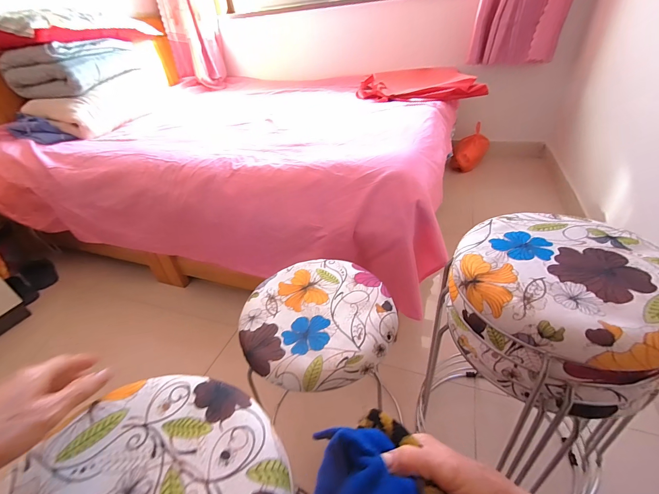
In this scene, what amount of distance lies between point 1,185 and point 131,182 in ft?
2.051

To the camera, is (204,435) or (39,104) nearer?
(204,435)

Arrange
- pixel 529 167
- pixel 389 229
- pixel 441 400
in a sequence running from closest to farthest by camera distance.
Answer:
pixel 389 229 < pixel 441 400 < pixel 529 167

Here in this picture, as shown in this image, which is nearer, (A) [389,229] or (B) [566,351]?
(B) [566,351]

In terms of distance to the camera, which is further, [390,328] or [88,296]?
[88,296]

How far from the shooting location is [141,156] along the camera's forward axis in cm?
104.1

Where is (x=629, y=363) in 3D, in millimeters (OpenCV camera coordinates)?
(316, 123, 324)

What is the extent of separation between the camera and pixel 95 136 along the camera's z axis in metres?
1.331

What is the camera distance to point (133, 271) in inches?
52.79

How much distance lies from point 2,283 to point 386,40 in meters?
2.255

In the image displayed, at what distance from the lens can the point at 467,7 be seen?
62.91 inches

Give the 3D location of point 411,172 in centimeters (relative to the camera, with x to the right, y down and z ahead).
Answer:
(20.1, -18.3, 76.0)

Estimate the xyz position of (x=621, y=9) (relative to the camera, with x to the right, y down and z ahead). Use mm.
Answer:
(1188, -967, 1252)

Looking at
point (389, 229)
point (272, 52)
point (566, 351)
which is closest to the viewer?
point (566, 351)

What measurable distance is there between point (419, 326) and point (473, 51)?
63.09 inches

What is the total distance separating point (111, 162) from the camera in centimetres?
105.3

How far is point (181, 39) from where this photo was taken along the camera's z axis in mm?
2016

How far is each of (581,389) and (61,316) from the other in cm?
152.6

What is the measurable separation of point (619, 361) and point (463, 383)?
0.572 meters

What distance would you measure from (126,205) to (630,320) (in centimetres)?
127.8

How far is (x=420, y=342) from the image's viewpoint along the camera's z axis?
94.0cm

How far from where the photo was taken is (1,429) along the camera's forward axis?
223 millimetres

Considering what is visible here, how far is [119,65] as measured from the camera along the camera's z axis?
57.15 inches
